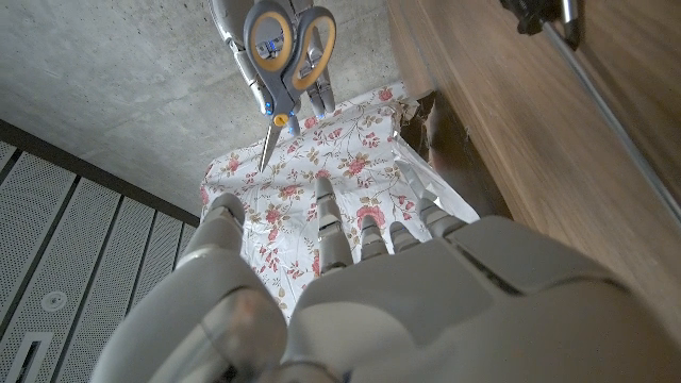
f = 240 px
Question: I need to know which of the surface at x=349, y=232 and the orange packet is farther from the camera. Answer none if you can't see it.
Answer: none

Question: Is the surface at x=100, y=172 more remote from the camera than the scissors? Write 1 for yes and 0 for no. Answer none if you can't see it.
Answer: 1

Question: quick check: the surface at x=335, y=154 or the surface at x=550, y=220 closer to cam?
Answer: the surface at x=550, y=220

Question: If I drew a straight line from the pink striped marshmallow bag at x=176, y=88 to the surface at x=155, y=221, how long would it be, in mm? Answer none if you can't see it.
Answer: none

